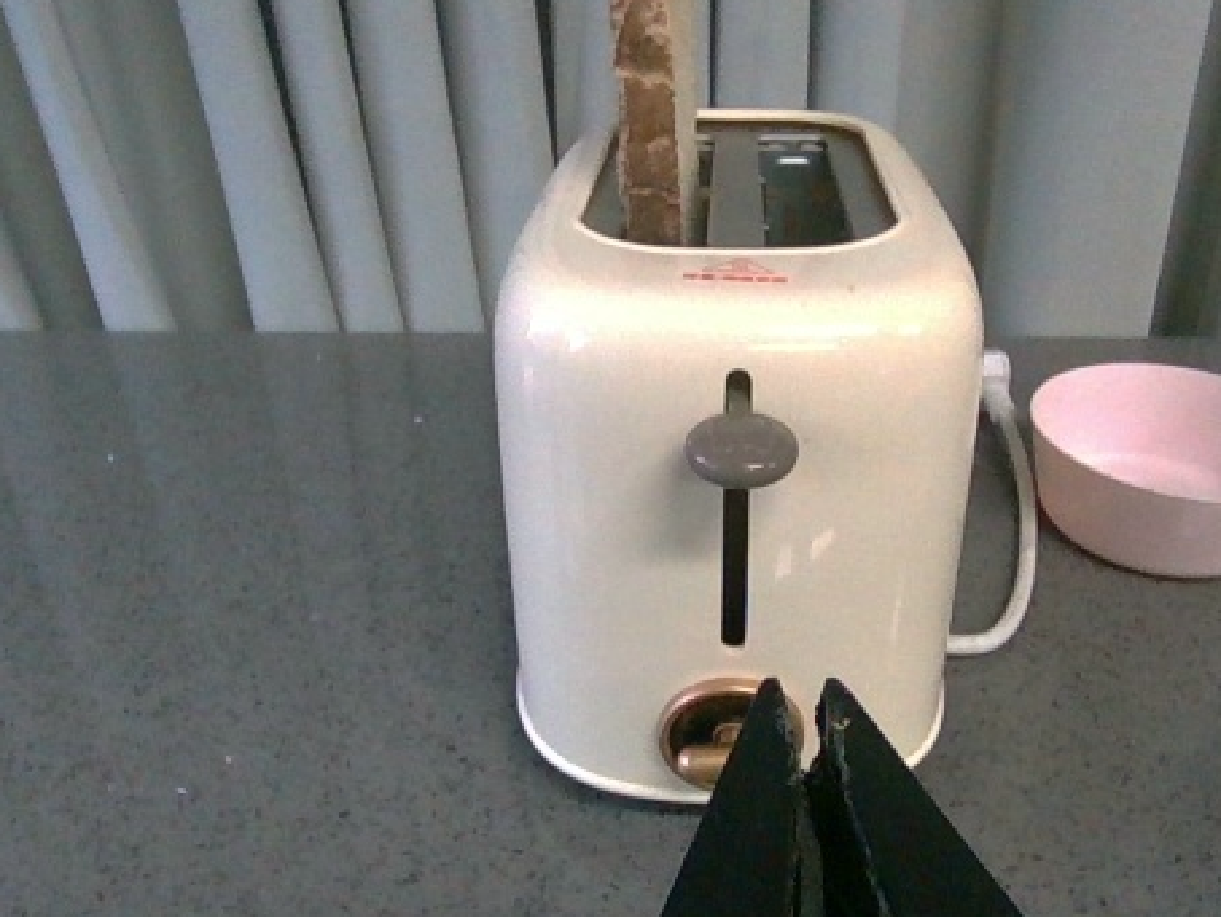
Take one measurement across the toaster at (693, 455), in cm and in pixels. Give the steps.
Real size: about 12.0 cm
Opposite edges: (501, 455), (969, 455)
Apparent size = 969 - 501 = 468 px
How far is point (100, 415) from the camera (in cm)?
55.3
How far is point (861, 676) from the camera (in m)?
0.29
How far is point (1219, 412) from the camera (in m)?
0.47
